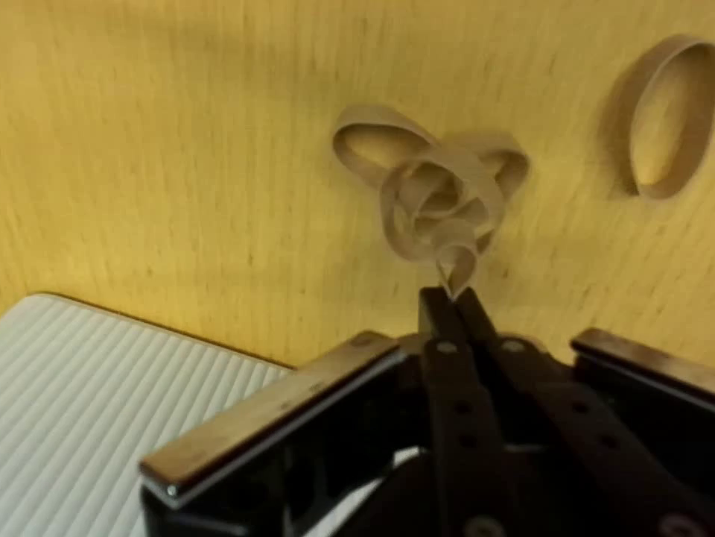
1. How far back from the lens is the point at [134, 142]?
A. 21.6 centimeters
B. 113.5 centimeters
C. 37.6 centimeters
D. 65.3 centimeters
A
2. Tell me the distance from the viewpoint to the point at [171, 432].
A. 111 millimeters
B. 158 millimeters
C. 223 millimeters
C
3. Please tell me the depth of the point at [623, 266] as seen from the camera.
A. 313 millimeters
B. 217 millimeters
B
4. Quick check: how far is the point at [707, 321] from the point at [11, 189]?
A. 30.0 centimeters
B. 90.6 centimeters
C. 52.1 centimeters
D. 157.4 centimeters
A
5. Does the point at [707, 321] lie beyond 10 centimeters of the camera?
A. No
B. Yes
B
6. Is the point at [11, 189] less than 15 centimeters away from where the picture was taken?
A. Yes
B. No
B
